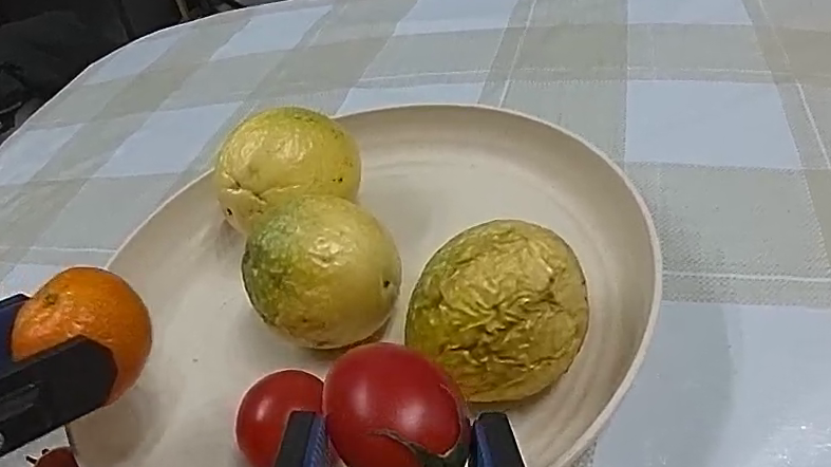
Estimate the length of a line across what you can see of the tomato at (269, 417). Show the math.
Physical size: about 2.8 cm
Opposite edges: (241, 452), (307, 372)
Size in the image = sqrt((307 - 241)^2 + (452 - 372)^2) = 104 px
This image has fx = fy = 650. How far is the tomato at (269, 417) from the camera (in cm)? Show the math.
Depth = focal length * physical size / size in the image = 650 * 2.8 / 104 = 17.5 cm
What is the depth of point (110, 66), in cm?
52.5
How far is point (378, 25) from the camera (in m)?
0.419
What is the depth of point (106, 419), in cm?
19.0
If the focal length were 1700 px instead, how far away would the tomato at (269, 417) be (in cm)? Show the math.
Depth = focal length * physical size / size in the image = 1700 * 2.8 / 104 = 45.8 cm
